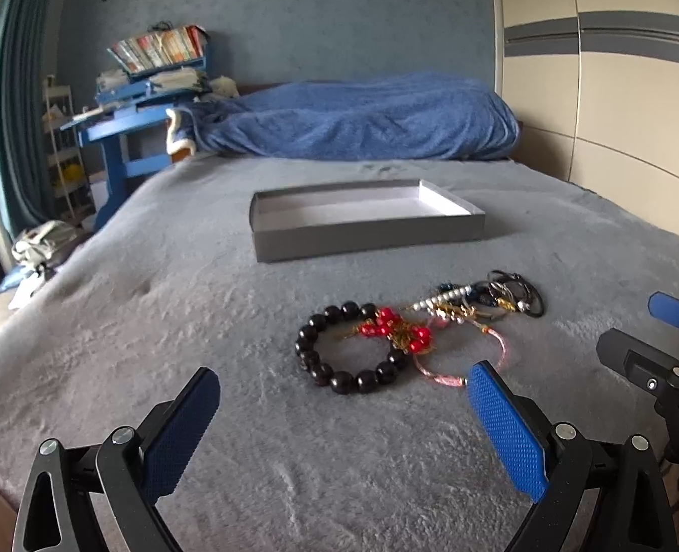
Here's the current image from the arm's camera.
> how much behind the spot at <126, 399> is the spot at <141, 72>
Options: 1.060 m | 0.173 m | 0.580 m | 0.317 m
1.060 m
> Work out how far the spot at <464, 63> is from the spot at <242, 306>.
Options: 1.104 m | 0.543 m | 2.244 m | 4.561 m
2.244 m
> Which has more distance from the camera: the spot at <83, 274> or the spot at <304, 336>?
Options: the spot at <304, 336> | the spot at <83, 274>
the spot at <83, 274>
